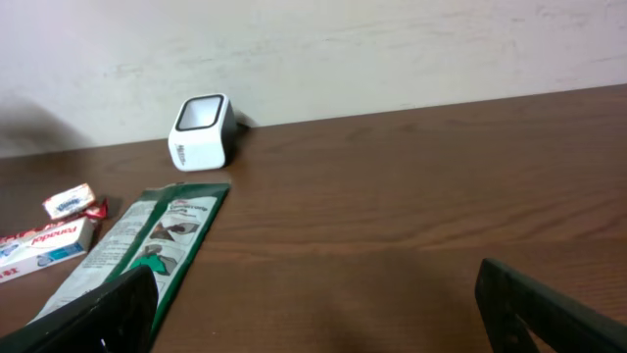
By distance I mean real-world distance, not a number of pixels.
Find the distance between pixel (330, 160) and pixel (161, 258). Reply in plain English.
26.1 cm or so.
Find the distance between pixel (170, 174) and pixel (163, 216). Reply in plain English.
14.5 cm or so.
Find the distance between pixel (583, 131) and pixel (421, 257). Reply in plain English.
33.5 cm or so.
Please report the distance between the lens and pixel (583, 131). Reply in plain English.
It's 43.7 cm away.
